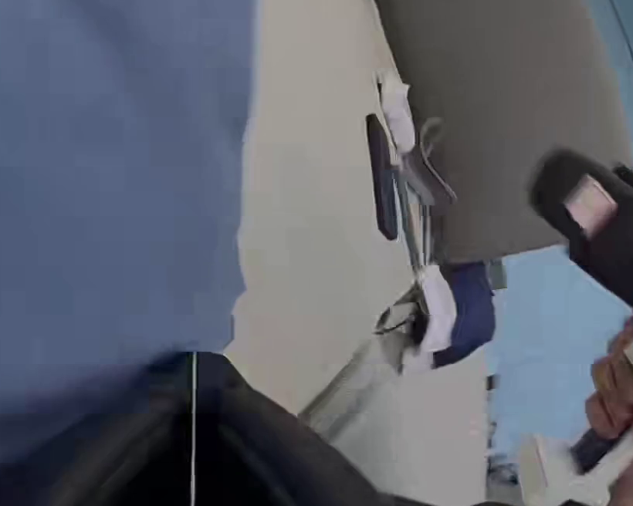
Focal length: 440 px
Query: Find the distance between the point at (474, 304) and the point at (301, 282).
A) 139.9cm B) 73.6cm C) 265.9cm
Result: B
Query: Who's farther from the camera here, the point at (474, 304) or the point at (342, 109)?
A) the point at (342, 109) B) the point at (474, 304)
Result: B
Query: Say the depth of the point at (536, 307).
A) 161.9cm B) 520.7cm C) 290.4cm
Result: C
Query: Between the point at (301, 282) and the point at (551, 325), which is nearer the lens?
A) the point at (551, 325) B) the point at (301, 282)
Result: B
